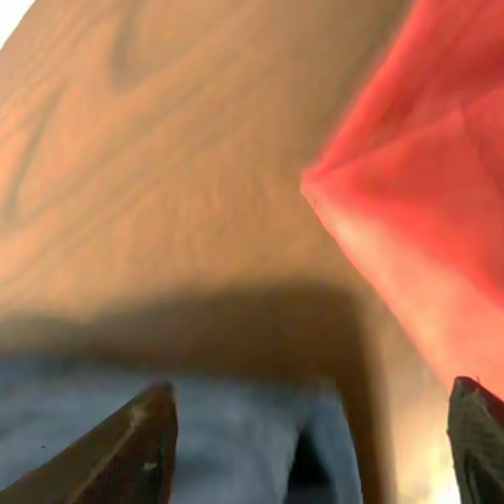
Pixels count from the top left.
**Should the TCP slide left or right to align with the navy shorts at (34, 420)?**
left

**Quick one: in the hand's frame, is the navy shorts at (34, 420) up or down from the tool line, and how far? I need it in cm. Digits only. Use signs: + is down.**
14.8

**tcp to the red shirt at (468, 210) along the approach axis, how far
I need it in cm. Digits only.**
5.4

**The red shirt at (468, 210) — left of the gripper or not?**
Nope

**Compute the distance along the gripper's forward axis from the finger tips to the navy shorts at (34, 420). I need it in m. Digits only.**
0.144

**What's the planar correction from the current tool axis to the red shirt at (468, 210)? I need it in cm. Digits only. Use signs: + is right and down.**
4.6, -2.6

